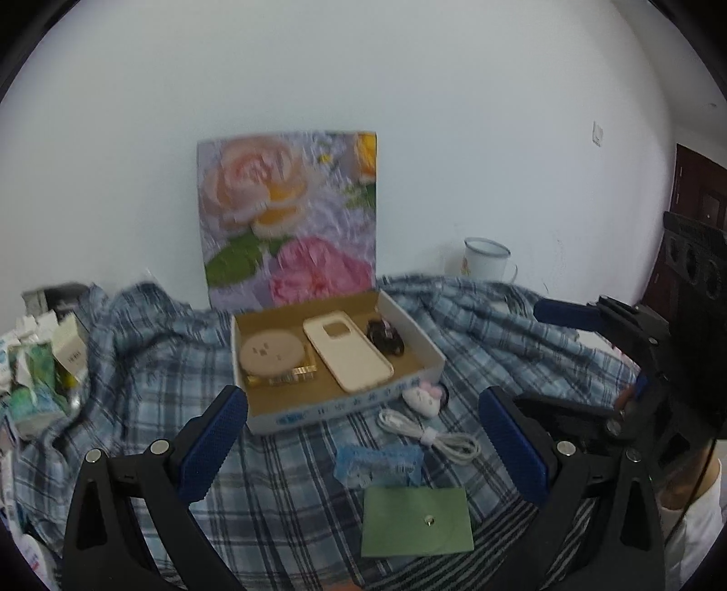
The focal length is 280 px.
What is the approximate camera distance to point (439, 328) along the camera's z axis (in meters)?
0.45

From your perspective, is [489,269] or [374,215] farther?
[489,269]

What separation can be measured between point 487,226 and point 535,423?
676 mm

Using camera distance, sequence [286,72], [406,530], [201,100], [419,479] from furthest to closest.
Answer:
1. [286,72]
2. [201,100]
3. [419,479]
4. [406,530]

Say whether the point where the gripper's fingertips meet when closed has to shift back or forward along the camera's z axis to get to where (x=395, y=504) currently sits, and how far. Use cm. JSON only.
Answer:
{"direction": "forward", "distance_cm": 6.9}

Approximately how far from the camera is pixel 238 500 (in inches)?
7.63

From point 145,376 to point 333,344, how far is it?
0.28 meters

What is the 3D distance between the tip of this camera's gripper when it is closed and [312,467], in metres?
0.17

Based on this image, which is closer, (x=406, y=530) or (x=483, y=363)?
(x=406, y=530)

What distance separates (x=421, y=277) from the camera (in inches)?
21.04

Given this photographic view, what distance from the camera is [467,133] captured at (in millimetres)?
498

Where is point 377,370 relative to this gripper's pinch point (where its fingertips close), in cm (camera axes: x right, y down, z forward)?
(1.8, 4.7, 22.2)

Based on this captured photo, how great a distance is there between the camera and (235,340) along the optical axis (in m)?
0.33

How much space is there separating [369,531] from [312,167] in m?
0.47

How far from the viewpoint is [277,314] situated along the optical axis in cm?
39.9

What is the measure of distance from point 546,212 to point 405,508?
0.89 m

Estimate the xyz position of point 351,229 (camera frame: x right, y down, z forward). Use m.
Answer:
(-0.021, -0.128, 0.455)

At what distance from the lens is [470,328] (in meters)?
0.43

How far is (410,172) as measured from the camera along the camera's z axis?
505 mm

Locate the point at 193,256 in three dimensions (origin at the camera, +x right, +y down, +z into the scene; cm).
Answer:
(-30.1, -8.9, 42.3)

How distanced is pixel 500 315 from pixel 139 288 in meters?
0.60

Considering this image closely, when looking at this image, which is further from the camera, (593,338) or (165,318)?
(593,338)

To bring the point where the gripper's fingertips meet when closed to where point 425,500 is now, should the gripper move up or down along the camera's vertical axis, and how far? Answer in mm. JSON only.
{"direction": "down", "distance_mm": 138}

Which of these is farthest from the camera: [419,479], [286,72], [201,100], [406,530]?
[286,72]

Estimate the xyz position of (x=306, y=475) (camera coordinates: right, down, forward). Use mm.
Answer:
(-55, 162, 229)

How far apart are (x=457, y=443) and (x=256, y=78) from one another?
586 mm

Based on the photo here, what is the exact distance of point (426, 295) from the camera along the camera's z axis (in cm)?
48.1
